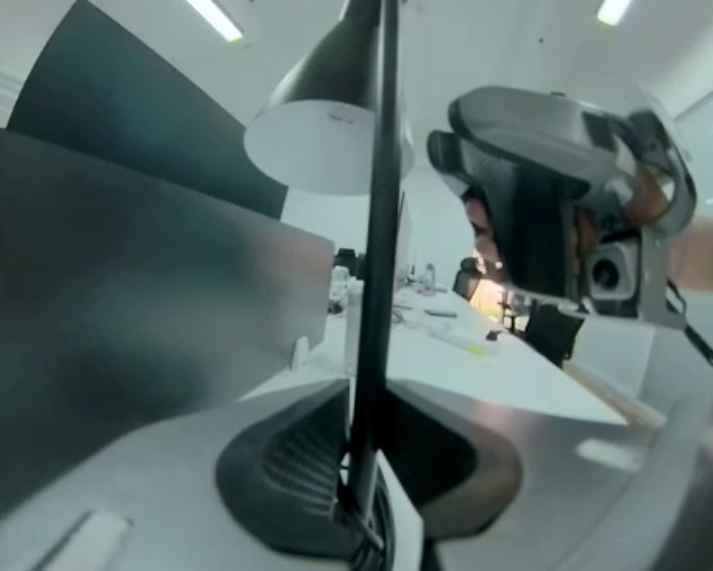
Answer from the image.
### Which has more distance from the camera: the point at (442,85) or the point at (376,198)? Answer in a sentence.
Of the two, the point at (376,198) and the point at (442,85), the farther is the point at (442,85).

### Using depth, how far is the point at (206,333) from the pole at (378,187)? Answer in a sentence.
The 3D distance between the point at (206,333) and the pole at (378,187) comes to 9.8 inches.

### the depth at the pole at (378,187)? Answer in a sentence.
Along the camera's viewing axis, the pole at (378,187) is 3.6 inches out.

### How much distance lies between the point at (220,152) and the point at (376,198), point to point? Answer in a sentence.
A straight line from the point at (220,152) to the point at (376,198) would be 17.9 inches long.

### Depth to the point at (220,152), please. Answer in a sentence.
In this image, the depth of the point at (220,152) is roughly 15.0 inches.

